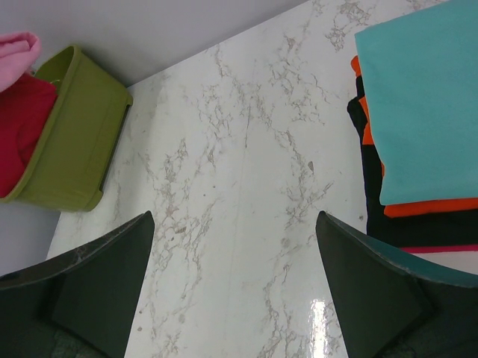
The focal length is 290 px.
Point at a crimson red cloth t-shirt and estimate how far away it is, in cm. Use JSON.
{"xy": [27, 102], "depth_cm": 54.4}
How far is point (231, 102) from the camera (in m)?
0.525
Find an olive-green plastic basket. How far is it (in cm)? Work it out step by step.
Position in the image: (65, 171)
Edges: (49, 207), (92, 61)
Size in the image = sqrt((92 - 49)^2 + (207 - 61)^2) = 152 px
True size: about 33.5 cm
Distance = focal length * true size / size in the image = 290 * 33.5 / 152 = 63.9 cm
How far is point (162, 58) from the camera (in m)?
0.694
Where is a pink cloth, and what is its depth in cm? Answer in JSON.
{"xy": [20, 48], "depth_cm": 49.9}
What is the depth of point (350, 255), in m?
0.107
